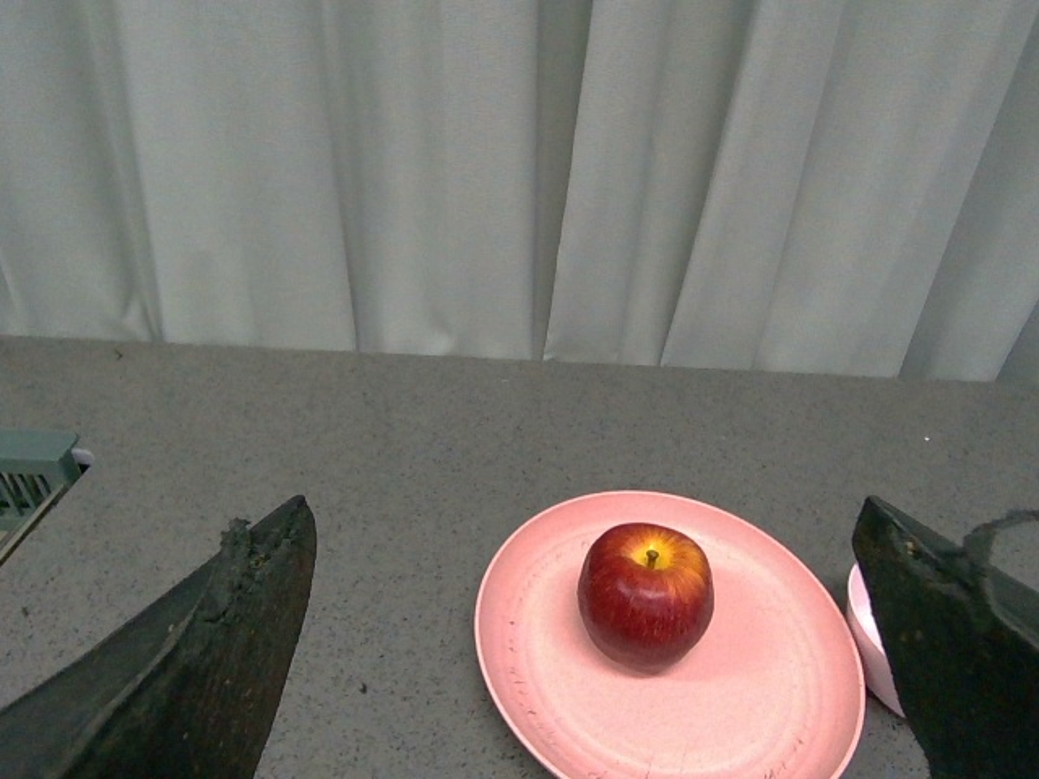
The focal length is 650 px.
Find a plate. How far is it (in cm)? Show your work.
Location: (767, 697)
Edges: (476, 635), (849, 635)
Apparent size = 849 - 476 = 373 px
Real size ≈ 22.6 cm
Depth = focal length · real size / apparent size = 650 · 22.6 / 373 = 39.4 cm
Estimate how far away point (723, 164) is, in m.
0.58
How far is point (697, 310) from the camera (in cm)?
67.1
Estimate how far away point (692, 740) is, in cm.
35.6
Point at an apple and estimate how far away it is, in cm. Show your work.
Location: (643, 585)
Edges: (623, 664), (668, 528)
Apparent size = √((668 - 623)² + (664 - 528)²) = 143 px
Real size ≈ 8.2 cm
Depth = focal length · real size / apparent size = 650 · 8.2 / 143 = 37.3 cm
